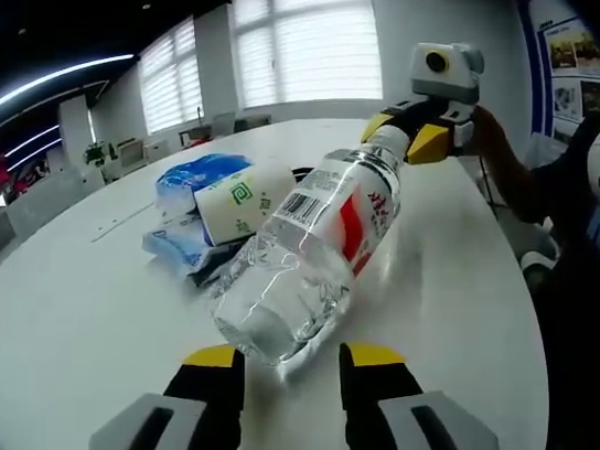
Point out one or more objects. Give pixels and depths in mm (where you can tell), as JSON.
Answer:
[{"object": "white table", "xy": [82, 310]}, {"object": "clear water bottle", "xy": [302, 255]}, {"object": "paper cup", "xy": [242, 205], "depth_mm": 190}, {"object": "blue packet", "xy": [197, 174], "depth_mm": 290}]

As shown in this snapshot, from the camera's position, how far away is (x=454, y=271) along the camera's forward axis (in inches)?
6.76

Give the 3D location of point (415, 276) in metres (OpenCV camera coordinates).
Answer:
(0.096, 0.042, 0.175)

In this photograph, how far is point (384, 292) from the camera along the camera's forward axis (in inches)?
6.47

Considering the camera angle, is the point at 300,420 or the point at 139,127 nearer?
the point at 300,420

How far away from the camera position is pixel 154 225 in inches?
11.94

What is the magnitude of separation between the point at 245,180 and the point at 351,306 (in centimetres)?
13.3

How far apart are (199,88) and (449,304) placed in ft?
12.097

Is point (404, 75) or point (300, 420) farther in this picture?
point (404, 75)

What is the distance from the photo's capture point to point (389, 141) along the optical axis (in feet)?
0.487

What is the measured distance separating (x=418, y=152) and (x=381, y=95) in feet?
7.306

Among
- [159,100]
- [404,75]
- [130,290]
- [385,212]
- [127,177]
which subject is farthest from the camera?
[159,100]

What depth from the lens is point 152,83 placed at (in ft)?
10.174

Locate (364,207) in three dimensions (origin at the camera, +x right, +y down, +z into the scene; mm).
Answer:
(34, -9, 119)

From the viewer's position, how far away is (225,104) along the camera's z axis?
266.5cm

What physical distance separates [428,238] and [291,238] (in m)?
0.178

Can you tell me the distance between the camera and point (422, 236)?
223mm

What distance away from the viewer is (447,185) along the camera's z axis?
34.7 cm
